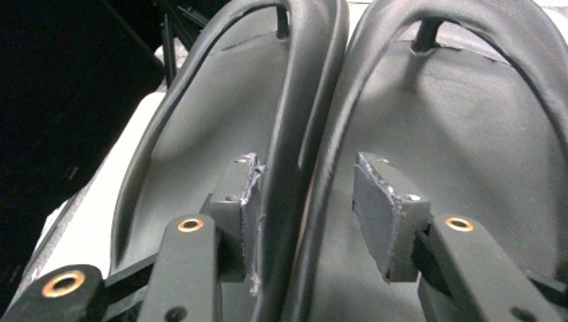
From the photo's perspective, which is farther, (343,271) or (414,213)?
(343,271)

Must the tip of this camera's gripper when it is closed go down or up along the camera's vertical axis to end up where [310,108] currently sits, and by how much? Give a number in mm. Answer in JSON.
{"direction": "up", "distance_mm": 33}

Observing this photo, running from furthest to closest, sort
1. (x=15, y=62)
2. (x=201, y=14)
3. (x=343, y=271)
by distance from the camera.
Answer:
(x=201, y=14) → (x=15, y=62) → (x=343, y=271)

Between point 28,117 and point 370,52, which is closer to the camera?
point 370,52

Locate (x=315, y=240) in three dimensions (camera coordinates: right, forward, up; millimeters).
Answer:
(14, 127, -35)

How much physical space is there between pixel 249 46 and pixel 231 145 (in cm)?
8.2

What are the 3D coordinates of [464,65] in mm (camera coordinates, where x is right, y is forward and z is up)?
(99, 158, 52)

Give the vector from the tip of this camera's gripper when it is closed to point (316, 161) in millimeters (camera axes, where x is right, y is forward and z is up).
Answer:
(7, 27, 6)

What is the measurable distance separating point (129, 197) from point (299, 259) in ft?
0.334

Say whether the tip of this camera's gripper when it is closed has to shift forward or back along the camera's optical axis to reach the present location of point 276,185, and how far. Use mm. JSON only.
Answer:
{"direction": "forward", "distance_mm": 19}

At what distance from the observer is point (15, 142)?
96.0cm

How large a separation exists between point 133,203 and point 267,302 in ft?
0.310

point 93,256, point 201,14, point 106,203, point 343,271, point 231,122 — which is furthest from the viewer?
point 201,14

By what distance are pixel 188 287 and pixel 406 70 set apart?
0.520 ft

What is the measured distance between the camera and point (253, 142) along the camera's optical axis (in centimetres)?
16.2

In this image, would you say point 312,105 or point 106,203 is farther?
point 106,203

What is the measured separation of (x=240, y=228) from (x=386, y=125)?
10.6cm

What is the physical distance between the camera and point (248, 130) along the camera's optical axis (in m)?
0.168

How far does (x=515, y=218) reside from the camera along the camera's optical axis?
121mm

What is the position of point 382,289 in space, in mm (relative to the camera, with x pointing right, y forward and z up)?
(39, 115, -51)

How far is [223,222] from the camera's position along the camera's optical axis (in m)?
0.073

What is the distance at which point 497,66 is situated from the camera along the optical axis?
152mm

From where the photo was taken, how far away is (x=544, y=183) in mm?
124

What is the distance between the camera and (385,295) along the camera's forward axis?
111 millimetres

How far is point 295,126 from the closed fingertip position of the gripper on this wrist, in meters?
0.037

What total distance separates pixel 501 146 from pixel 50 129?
130.8 cm

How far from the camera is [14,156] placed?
966 millimetres
